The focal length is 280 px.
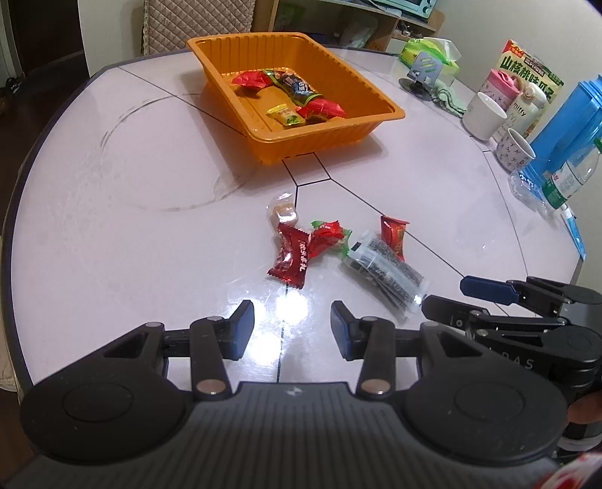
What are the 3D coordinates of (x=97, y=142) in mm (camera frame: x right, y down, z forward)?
(-256, -124, 283)

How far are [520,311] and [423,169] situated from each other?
0.261m

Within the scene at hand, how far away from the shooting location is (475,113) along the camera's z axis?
46.2cm

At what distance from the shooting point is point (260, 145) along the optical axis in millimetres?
282

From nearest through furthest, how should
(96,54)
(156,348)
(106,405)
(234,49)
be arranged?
(106,405), (156,348), (234,49), (96,54)

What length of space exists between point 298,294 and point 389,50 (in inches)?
53.38

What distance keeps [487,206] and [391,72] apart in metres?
0.395

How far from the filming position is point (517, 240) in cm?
36.5

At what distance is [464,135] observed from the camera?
48.8 cm

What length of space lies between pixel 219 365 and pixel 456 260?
0.326m

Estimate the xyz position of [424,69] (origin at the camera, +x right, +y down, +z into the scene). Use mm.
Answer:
(278, -361, 476)

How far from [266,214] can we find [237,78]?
22.6cm

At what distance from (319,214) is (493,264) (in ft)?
0.859

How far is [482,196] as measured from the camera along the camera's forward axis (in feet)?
1.291

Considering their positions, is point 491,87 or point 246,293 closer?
point 246,293

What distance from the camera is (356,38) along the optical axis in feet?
3.609

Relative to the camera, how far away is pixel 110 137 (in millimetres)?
291

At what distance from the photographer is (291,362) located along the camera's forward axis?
21.7 cm

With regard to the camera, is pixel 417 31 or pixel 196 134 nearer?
pixel 196 134

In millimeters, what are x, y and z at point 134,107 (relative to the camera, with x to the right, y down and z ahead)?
(-232, -189, 327)

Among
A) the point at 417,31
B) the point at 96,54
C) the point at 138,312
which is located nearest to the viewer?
the point at 138,312

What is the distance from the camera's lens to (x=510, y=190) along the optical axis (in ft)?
1.424

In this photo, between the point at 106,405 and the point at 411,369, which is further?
the point at 411,369
